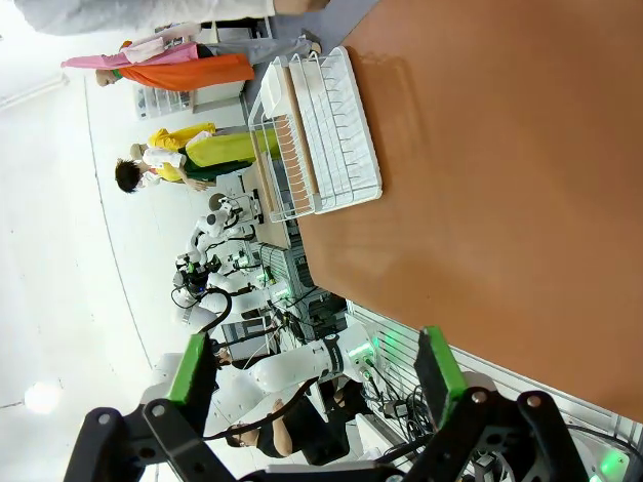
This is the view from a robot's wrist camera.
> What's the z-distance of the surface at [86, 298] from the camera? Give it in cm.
about 438.1 cm
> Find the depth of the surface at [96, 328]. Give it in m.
about 4.429 m
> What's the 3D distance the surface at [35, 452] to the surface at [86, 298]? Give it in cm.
about 271.1 cm
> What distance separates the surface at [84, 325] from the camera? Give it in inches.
about 171.1 in
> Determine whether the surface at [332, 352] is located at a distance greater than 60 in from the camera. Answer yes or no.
no
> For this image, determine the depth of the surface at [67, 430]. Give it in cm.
about 406.7 cm
